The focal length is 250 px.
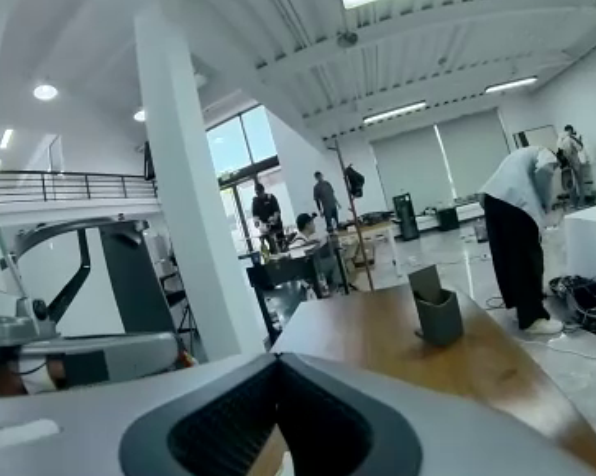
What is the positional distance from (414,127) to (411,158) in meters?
0.624

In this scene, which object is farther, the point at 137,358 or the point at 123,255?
the point at 123,255

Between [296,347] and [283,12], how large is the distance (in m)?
2.557

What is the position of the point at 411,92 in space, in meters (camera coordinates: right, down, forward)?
(1.977, -2.480, 3.704)

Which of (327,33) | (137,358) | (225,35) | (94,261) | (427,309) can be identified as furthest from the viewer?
(327,33)

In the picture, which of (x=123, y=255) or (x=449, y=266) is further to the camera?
(x=449, y=266)

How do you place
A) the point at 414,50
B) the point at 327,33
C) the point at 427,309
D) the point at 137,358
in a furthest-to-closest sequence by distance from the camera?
the point at 414,50 → the point at 327,33 → the point at 427,309 → the point at 137,358

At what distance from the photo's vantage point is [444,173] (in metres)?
4.368

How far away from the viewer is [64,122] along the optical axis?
150.27 inches

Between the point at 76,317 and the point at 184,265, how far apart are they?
558 millimetres

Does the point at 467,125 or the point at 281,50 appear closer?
the point at 281,50

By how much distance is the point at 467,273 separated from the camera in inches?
101.56

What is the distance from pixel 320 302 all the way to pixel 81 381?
36.73 inches

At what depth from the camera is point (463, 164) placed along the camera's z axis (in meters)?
4.210

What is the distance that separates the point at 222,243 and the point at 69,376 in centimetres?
109.9

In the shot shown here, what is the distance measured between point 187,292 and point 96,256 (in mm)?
482

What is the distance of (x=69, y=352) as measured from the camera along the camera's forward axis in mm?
104

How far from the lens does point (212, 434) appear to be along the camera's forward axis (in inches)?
2.45

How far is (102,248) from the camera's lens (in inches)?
38.71

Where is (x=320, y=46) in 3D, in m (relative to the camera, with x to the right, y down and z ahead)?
(0.269, -2.020, 2.219)

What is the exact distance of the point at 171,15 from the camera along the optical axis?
1084mm

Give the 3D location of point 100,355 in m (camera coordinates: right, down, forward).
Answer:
(-0.117, 0.072, 0.115)

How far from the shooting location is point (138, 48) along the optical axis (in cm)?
106.9
